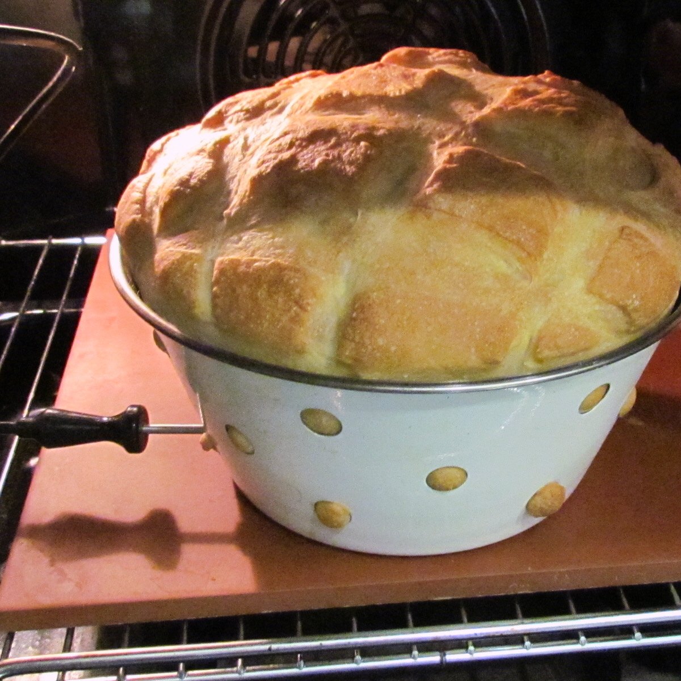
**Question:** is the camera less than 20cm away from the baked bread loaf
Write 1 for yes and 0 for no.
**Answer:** 0

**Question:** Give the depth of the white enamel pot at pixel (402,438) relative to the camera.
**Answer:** 44.2cm

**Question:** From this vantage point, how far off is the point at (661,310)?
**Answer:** 44.9cm

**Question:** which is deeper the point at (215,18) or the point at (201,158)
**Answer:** The point at (215,18)

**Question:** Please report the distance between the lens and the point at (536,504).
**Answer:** 49.4cm

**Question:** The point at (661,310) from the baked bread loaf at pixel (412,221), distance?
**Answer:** 11.0cm

